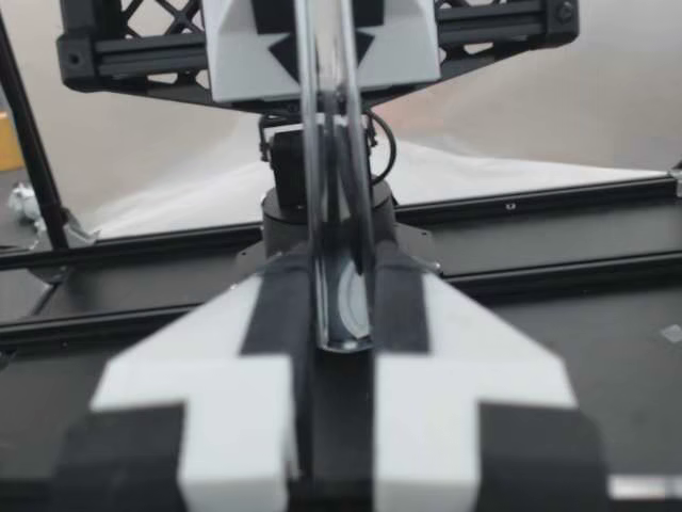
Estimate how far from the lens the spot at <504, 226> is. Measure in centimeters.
Roughly 78.8 cm
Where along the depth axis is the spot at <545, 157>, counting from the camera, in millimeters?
Roughly 883 mm
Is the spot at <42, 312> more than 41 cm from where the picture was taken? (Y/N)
Y
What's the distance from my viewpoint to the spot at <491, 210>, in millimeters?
Roughly 824 mm
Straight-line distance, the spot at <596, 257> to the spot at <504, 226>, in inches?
Roughly 5.4 in
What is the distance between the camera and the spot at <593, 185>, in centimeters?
Roughly 83.4 cm
